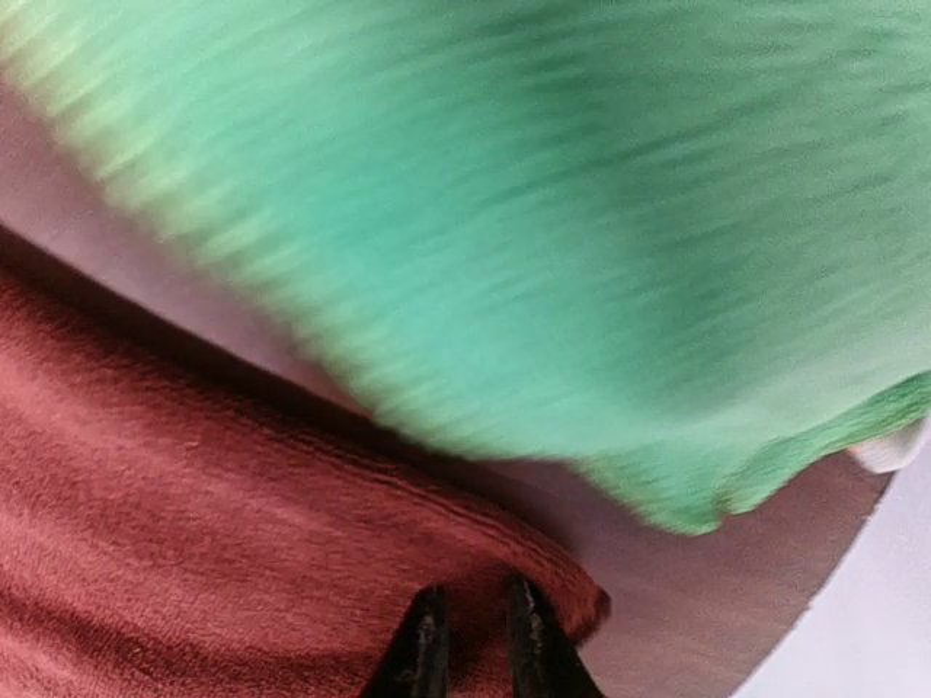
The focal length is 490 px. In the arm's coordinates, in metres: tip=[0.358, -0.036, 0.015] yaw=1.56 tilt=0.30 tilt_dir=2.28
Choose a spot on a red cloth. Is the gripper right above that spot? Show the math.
Red cloth: at (201, 544)
Spot straight below the gripper: (480, 610)
Offset right in the picture: about -0.052 m
Offset up in the picture: about 0.022 m
Picture right, in the arm's axes = (cos(yaw), sin(yaw)) = (cos(1.56), sin(1.56)) = (0.011, 1.000)
Picture up, in the arm's axes = (-sin(yaw), cos(yaw)) = (-1.000, 0.011)
Move = offset right * picture right + offset up * picture up = -0.052 * (0.011, 1.000) + 0.022 * (-1.000, 0.011) = (-0.023, -0.052) m
Goal = tip + move = (0.358, -0.036) + (-0.023, -0.052) = (0.335, -0.088) m
Length of the move = sqrt((-0.023)^2 + (-0.052)^2) = 0.057 m
Lined up (within 0.02 m)? 0.057 >= 0.02, so no
